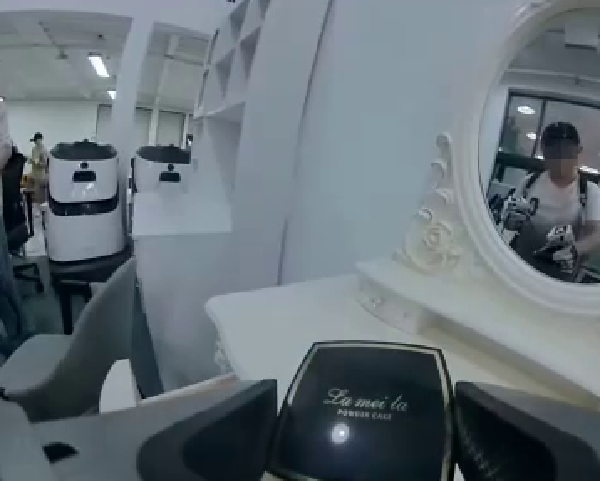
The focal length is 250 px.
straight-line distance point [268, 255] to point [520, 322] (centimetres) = 100
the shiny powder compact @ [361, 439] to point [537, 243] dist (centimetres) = 52
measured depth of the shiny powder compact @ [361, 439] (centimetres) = 7
